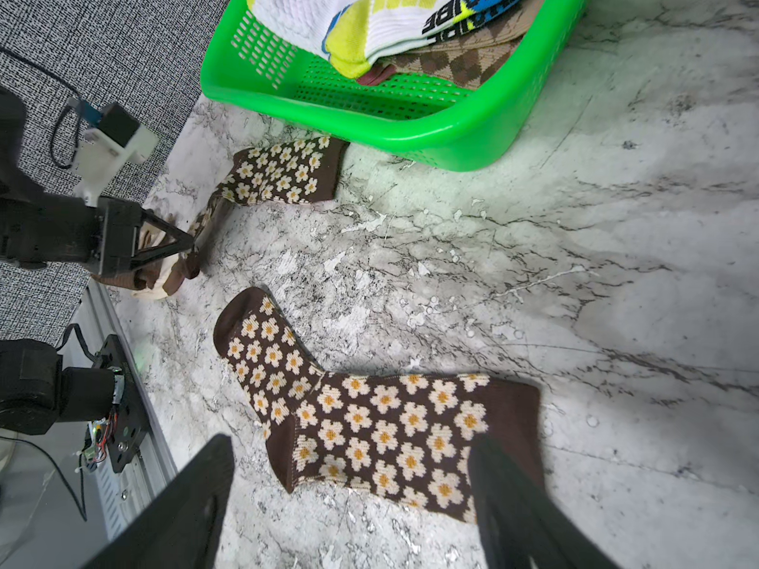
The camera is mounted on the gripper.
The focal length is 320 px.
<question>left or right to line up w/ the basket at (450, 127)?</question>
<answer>Right.</answer>
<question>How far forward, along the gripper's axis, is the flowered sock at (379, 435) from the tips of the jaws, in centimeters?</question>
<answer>Approximately 9.9 cm.</answer>
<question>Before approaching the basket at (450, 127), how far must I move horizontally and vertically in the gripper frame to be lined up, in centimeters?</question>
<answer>Right: 5.0 cm; up: 7.5 cm.</answer>
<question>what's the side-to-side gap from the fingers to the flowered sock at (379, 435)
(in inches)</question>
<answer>Right: 0.8 in.</answer>
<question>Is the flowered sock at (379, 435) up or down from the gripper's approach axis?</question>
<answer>Down.</answer>
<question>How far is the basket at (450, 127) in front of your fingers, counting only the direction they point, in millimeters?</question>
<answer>Approximately 116 mm.</answer>
